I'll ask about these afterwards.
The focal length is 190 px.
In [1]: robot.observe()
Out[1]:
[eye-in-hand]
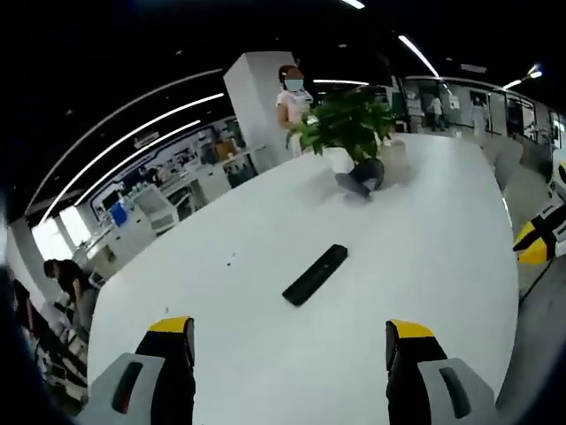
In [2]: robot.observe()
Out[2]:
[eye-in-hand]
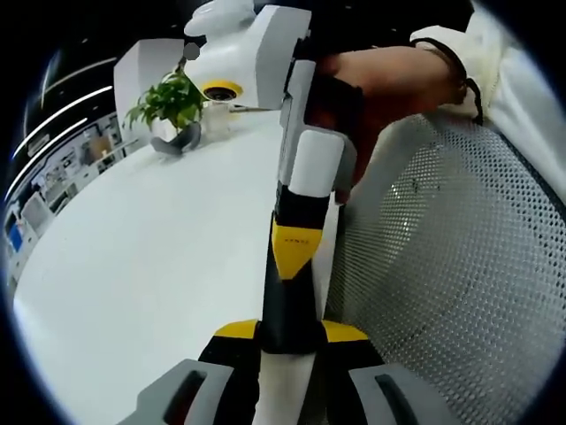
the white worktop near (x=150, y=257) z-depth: 17.4 centimetres
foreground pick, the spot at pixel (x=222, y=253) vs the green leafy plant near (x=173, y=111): the spot at pixel (x=222, y=253)
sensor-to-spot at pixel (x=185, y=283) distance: 15.2 centimetres
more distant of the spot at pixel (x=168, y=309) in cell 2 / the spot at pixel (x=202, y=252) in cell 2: the spot at pixel (x=202, y=252) in cell 2
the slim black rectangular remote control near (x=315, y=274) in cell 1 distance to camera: 33.0 centimetres
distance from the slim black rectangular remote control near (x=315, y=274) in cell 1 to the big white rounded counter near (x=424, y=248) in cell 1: 22.5 centimetres
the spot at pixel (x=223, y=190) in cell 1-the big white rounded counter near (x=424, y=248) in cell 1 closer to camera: the big white rounded counter near (x=424, y=248) in cell 1
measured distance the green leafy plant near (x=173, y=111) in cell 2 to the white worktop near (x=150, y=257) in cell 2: 53.6 centimetres
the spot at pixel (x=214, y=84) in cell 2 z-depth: 8.3 centimetres
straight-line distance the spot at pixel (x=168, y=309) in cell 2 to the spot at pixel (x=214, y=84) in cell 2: 18.0 centimetres
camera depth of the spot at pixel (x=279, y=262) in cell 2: 11.6 centimetres
